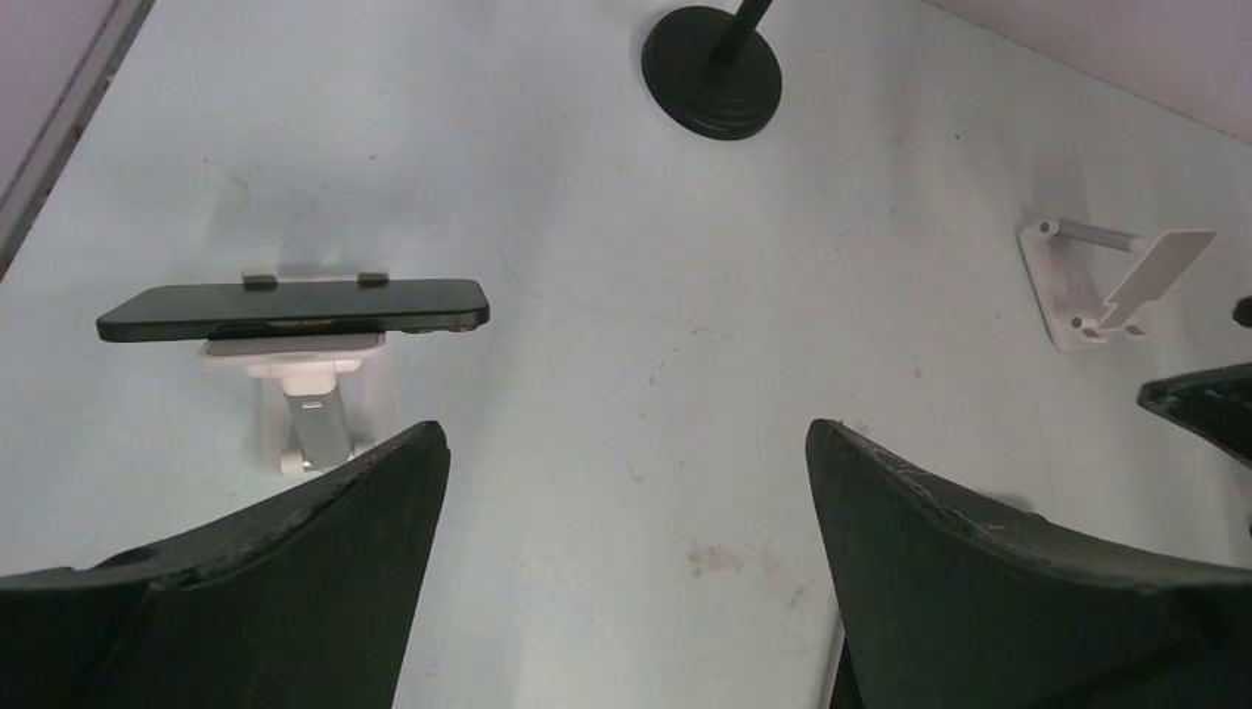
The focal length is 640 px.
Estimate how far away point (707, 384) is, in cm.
41.6
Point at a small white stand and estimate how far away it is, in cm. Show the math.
Pixel: (1084, 316)
Opposite edges: (1109, 333), (1117, 231)
Size in the image = √((1117 − 1109)² + (333 − 231)²) = 102 px
Actual size ≈ 8.0 cm
Distance = focal length × actual size ÷ size in the image = 640 × 8.0 ÷ 102 = 50.2 cm
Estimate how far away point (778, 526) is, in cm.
40.3
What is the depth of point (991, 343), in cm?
50.2
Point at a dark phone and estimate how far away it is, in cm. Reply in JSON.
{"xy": [223, 310], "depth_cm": 25.5}
